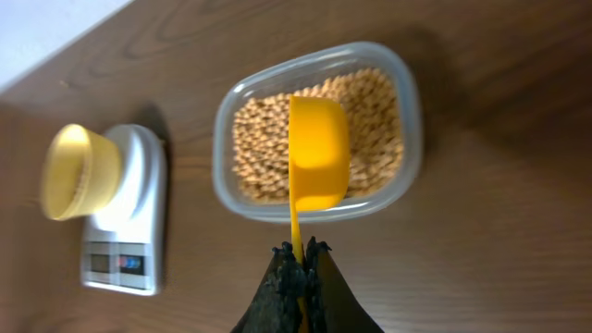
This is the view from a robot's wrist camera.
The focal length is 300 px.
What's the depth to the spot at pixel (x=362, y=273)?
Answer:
Roughly 247 mm.
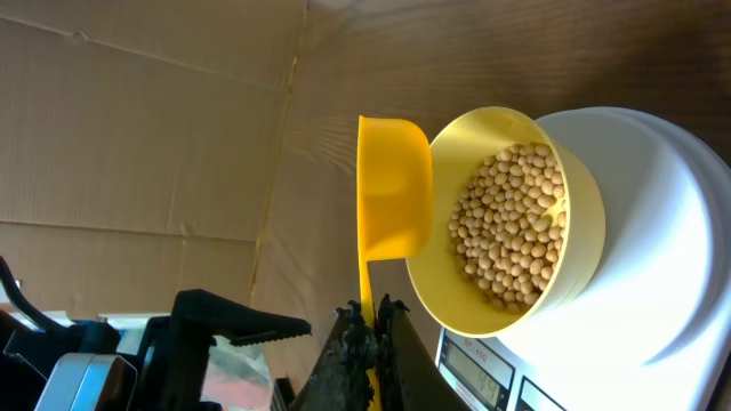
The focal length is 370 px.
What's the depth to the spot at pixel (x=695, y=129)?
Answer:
Roughly 181 mm.
